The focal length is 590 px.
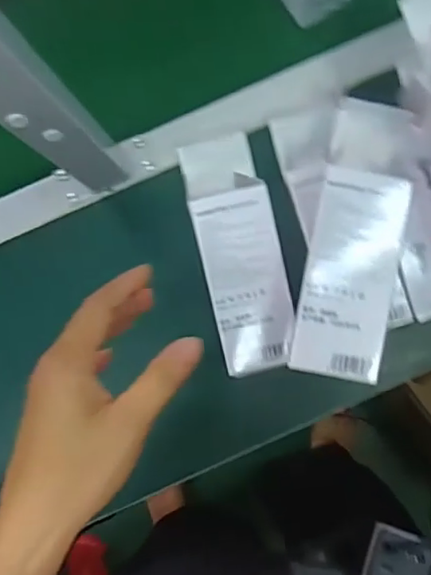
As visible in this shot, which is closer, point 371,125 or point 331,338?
point 331,338

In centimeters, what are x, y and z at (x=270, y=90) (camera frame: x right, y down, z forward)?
(5.7, -19.7, 60.2)

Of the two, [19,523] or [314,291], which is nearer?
[19,523]

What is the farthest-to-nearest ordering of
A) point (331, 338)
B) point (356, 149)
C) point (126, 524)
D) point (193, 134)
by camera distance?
point (126, 524)
point (193, 134)
point (356, 149)
point (331, 338)

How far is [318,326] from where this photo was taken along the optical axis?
1.507ft

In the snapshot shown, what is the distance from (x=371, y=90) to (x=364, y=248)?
8.61 inches

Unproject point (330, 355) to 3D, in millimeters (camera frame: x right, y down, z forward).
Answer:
(91, 54, 457)

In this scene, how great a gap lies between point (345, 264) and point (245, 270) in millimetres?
109

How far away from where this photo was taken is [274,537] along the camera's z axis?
51.15 inches

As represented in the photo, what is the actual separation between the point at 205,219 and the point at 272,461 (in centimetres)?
92.0

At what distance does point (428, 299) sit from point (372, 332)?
100 millimetres

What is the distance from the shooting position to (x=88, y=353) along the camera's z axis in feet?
1.06

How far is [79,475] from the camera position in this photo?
302 mm

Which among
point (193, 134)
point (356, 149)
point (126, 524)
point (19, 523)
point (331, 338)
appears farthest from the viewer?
point (126, 524)

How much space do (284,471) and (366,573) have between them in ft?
3.05

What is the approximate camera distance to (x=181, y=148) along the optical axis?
605mm

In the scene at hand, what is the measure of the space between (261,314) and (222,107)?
0.22m

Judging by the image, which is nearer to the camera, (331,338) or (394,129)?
(331,338)

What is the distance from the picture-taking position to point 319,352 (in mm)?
459

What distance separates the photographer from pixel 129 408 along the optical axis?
0.32 meters

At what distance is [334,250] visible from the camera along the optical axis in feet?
1.50

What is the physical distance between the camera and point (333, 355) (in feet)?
1.50

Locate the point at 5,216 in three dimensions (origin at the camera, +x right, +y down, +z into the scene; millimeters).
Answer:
(-214, -72, 645)
